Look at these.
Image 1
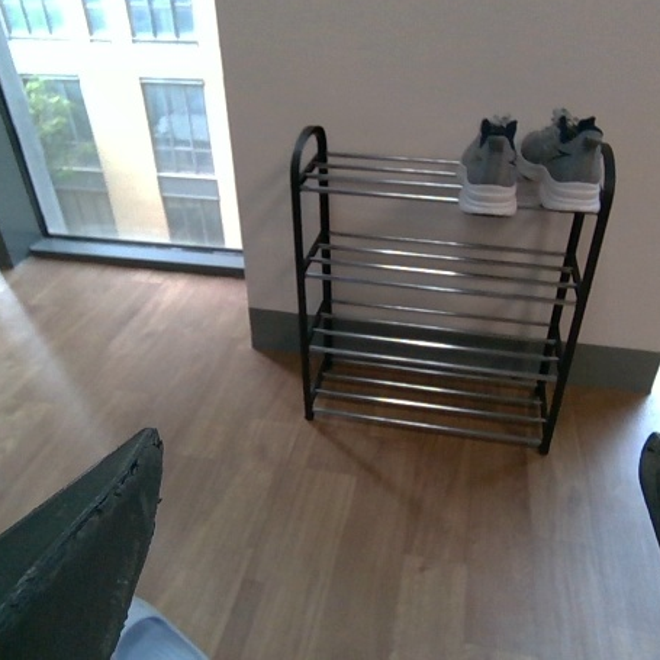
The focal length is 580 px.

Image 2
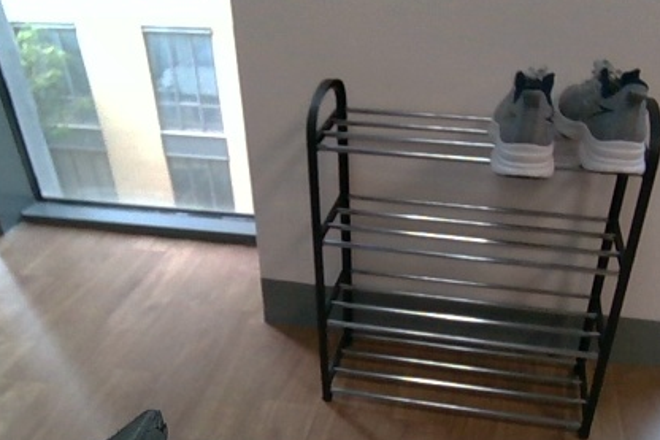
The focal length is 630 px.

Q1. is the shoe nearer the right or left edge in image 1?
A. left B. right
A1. B. right

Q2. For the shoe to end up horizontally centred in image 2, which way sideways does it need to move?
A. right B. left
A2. B. left

